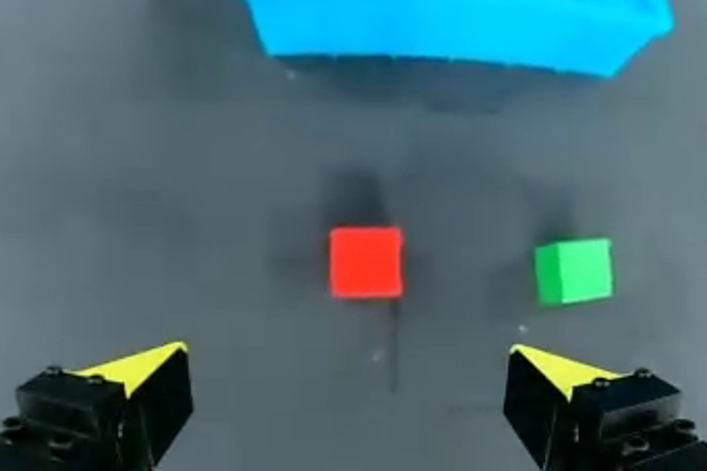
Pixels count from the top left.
Prompt: To slide the green cube at <571, 270> away from the red cube at <365, 260>, which way should I push it, right or left, from the camera's view?
Response: Right

Prompt: If the green cube at <571, 270> tows the red cube at <365, 260> behind it, which way is the pair heading in the image, left or right?
Response: Right

